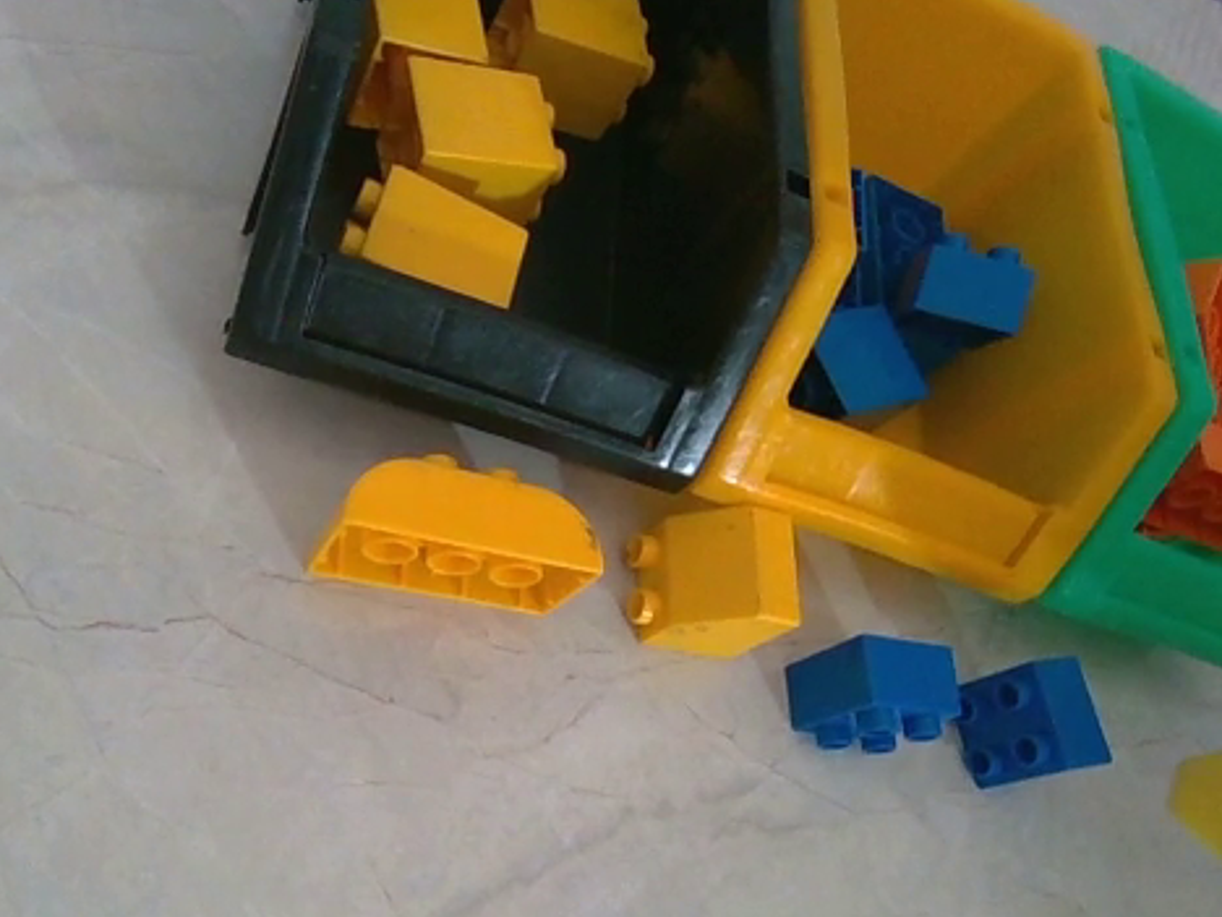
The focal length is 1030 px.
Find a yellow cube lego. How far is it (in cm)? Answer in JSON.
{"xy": [471, 124], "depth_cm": 26.6}
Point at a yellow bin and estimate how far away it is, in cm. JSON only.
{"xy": [977, 100], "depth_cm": 32.9}
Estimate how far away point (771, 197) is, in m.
0.240
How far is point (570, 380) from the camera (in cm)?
24.5
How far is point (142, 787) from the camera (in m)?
0.214
